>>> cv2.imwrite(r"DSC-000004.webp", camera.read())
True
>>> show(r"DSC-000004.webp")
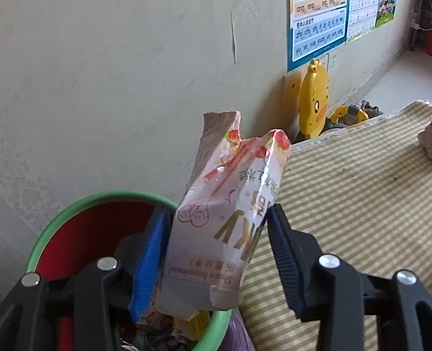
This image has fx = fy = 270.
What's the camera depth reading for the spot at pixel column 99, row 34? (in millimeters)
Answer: 320 millimetres
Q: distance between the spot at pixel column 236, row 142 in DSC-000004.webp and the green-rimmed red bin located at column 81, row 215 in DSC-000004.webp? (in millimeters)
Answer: 269 millimetres
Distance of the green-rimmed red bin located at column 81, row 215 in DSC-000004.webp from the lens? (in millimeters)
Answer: 317 millimetres
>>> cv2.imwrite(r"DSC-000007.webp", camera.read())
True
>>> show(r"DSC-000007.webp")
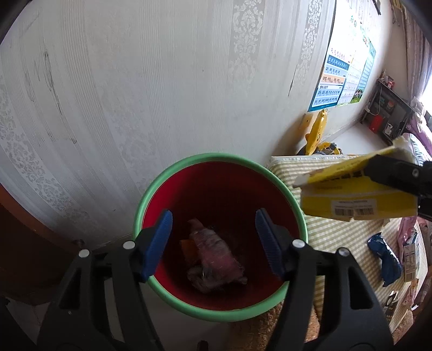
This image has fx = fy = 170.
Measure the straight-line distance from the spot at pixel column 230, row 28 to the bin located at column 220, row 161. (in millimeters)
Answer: 264 millimetres
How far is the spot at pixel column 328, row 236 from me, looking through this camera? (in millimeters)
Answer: 215 millimetres
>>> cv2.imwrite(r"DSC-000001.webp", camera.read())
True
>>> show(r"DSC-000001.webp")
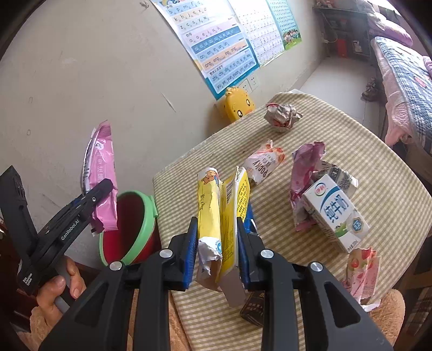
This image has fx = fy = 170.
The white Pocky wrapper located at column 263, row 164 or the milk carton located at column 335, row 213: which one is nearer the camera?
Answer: the milk carton
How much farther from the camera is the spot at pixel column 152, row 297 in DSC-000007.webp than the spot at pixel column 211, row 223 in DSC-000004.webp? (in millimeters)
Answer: 333 millimetres
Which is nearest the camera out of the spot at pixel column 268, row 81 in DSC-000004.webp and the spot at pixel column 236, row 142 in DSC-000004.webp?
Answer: the spot at pixel column 236, row 142 in DSC-000004.webp
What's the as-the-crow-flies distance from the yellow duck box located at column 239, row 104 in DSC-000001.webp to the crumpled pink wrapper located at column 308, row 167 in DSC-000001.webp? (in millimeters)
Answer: 577 millimetres
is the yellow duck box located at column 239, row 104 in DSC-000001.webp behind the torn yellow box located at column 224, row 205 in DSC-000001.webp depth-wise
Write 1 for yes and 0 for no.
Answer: 1
